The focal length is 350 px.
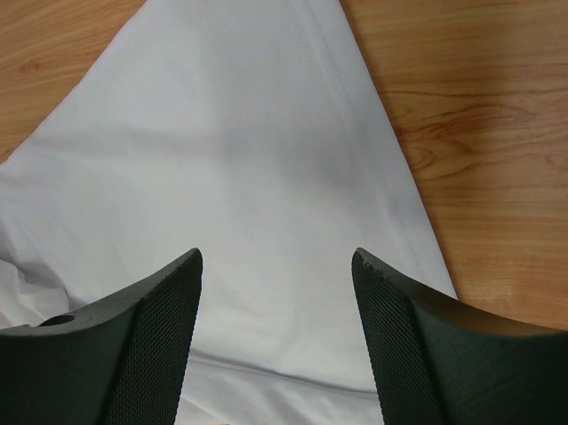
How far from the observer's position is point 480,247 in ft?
0.518

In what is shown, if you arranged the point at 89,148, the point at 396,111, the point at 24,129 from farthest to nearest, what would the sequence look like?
the point at 24,129
the point at 89,148
the point at 396,111

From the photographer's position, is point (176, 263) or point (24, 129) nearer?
point (176, 263)

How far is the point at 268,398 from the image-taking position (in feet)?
0.828

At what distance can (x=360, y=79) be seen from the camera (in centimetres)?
14.8

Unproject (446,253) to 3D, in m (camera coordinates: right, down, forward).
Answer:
(0.079, 0.020, 0.166)

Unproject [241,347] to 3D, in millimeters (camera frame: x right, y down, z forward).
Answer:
(-33, 106, 268)

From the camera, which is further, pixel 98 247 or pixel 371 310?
pixel 98 247

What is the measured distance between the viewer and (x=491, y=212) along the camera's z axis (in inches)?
5.90

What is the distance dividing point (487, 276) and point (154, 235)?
0.213 metres

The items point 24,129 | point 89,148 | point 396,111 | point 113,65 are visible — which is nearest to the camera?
point 396,111

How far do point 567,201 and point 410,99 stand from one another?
74 mm

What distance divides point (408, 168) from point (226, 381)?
0.214 meters

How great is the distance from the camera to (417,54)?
136 millimetres

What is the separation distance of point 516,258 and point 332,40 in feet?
0.414

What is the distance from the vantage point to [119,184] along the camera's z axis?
245 millimetres

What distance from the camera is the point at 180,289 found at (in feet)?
0.381

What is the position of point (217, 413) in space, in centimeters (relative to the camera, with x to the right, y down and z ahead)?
(-5.1, 15.5, 26.2)

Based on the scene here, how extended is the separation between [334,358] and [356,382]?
23 millimetres

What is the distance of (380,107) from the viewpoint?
0.150 meters

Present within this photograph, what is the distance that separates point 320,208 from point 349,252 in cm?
3.0

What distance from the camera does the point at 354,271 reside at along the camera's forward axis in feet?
0.507

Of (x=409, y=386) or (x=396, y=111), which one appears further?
(x=396, y=111)
